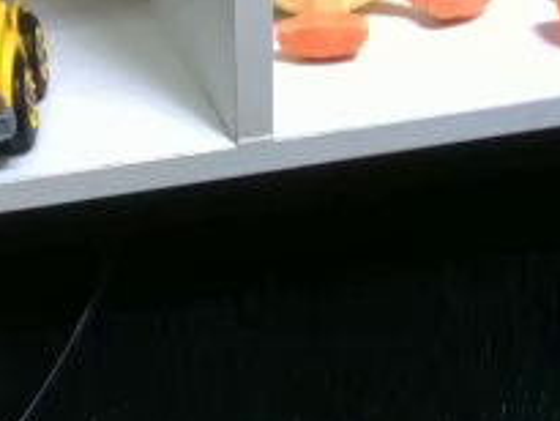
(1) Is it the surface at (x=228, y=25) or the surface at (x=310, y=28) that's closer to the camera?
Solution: the surface at (x=228, y=25)
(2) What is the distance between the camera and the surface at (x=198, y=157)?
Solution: approximately 30.4 cm
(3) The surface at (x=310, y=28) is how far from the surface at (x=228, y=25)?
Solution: approximately 5.8 cm
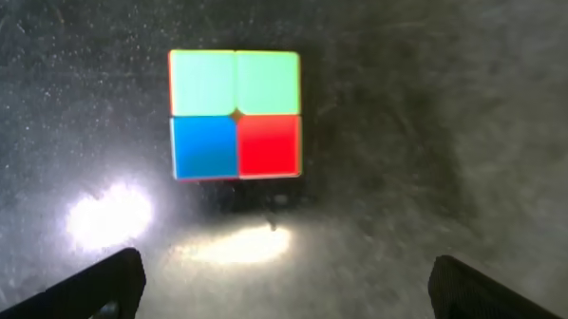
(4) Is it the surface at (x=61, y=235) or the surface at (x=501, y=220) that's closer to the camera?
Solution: the surface at (x=61, y=235)
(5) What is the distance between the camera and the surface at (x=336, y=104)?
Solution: approximately 18.0 cm
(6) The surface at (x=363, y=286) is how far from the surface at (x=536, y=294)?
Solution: approximately 12.6 cm
